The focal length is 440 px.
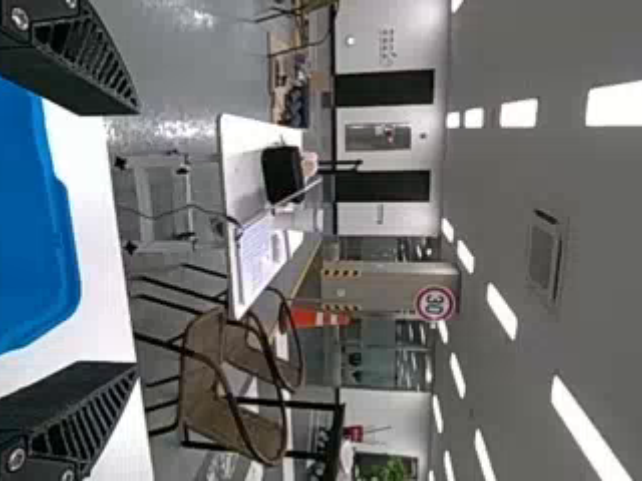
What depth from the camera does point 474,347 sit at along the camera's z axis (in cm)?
718.8

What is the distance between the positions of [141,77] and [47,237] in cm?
199.8

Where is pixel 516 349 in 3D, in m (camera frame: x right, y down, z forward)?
(2.271, 1.277, 5.157)

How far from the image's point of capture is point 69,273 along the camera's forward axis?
0.379 m

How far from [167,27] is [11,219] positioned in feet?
7.763

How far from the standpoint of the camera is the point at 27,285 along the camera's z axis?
0.371 m

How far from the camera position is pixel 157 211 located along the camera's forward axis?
2171 millimetres

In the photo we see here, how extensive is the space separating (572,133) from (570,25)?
956 mm

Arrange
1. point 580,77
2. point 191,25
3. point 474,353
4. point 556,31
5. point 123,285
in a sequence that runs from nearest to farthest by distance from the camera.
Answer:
1. point 123,285
2. point 191,25
3. point 580,77
4. point 556,31
5. point 474,353

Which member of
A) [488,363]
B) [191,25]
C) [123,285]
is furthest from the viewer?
[488,363]

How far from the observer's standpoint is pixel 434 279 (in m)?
8.419

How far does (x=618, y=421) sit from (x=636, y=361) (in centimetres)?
49.6

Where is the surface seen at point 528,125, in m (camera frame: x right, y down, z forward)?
(2.262, -1.263, 4.832)

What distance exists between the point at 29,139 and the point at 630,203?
3452 mm

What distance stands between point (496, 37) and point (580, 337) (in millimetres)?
4383

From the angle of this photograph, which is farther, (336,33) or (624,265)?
(336,33)

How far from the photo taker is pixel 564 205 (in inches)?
154.64

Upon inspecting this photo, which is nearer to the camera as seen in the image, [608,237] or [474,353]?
[608,237]

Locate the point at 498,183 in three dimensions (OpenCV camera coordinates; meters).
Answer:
(2.384, -0.772, 5.957)

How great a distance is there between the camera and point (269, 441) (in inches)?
68.16

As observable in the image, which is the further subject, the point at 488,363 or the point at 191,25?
the point at 488,363

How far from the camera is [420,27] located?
8.415m

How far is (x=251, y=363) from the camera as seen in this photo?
2.148 m
